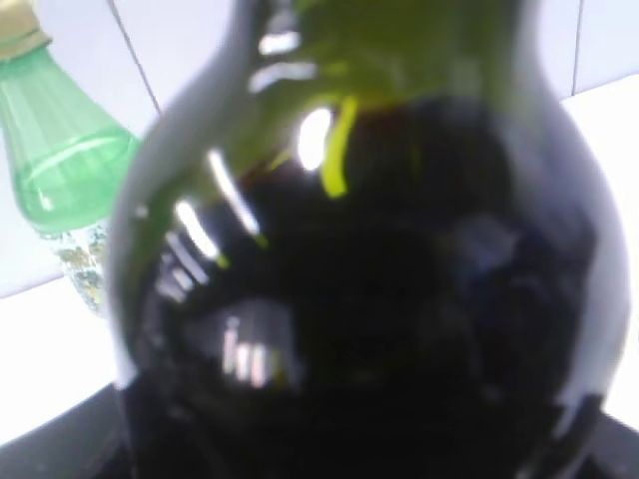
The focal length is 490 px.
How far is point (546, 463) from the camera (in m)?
0.072
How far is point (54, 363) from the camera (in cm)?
37.9
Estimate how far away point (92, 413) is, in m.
0.077
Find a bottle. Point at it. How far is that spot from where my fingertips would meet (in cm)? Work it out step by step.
Where the fingertips would meet: at (331, 357), depth ≈ 12.0 cm
Bottle: at (70, 154), depth ≈ 22.4 cm
Ahead = object depth - fingertip depth = 22.4 - 12.0 = 10.4 cm
Right of the fingertips ≈ -11.6 cm
Down from the fingertips ≈ -6.5 cm
Total distance = sqrt(ahead^2 + right^2 + down^2) = sqrt(10.4^2 + (-11.6)^2 + (-6.5)^2) = 16.9 cm
